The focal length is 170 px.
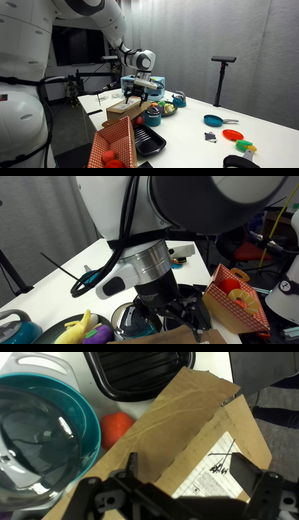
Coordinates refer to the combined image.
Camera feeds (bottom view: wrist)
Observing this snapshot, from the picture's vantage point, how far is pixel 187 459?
17.8 cm

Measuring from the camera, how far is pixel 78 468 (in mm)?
174

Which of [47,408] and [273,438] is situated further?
[273,438]

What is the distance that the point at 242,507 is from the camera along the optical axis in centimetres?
8.7

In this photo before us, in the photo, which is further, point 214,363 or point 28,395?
point 214,363

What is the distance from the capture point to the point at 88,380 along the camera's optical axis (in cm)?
23.5

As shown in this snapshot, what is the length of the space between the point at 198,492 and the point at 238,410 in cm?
10.2

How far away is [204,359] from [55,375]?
9.44 inches

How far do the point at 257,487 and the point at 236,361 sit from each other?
0.367m

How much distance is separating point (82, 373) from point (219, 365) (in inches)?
9.20

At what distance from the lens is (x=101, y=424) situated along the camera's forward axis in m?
0.234

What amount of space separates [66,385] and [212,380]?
0.641 ft

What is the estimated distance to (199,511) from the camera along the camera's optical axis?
0.280 feet

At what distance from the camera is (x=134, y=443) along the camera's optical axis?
7.28 inches

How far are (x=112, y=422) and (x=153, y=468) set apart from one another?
0.288 feet

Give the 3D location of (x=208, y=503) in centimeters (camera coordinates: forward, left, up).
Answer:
(9.1, -3.1, -3.6)

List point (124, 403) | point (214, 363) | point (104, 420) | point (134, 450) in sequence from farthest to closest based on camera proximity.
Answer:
1. point (214, 363)
2. point (124, 403)
3. point (104, 420)
4. point (134, 450)

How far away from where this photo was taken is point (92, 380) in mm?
237

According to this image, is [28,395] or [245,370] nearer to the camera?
[28,395]

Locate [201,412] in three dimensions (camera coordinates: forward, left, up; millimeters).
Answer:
(177, -53, 26)

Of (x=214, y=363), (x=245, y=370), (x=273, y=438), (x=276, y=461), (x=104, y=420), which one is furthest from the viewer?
(x=276, y=461)

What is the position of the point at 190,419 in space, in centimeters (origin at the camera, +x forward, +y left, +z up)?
(17.8, -4.2, 1.8)

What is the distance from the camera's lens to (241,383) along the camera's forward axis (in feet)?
1.305
